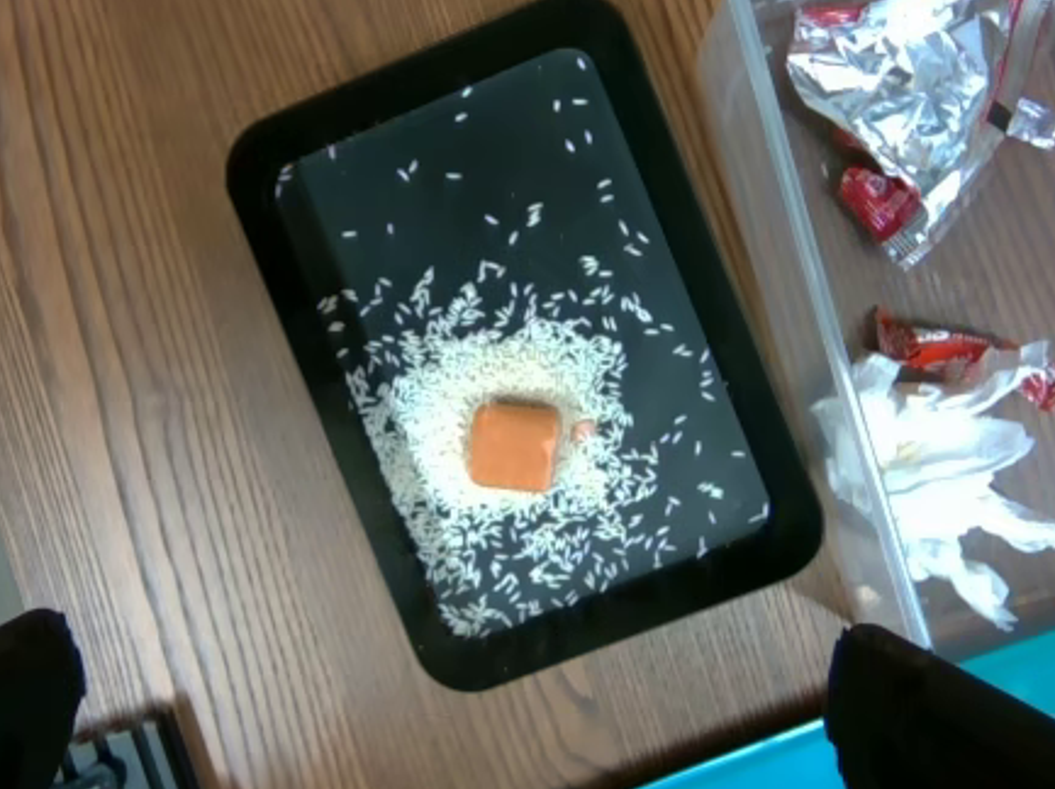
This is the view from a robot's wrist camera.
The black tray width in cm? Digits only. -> 20
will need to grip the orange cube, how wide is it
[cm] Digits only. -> 4
